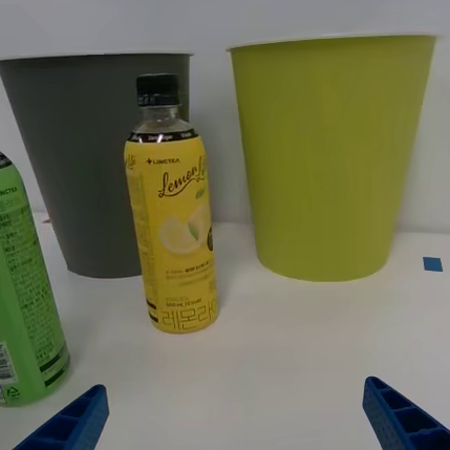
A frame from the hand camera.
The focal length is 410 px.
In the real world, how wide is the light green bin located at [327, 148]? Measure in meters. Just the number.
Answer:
0.166
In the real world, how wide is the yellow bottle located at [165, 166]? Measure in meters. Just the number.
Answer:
0.060
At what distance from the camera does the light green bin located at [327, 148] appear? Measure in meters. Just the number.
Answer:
0.375
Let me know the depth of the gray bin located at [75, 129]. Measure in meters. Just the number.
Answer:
0.387
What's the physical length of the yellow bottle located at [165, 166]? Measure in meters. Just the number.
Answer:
0.206
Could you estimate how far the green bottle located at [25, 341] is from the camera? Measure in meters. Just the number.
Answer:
0.272
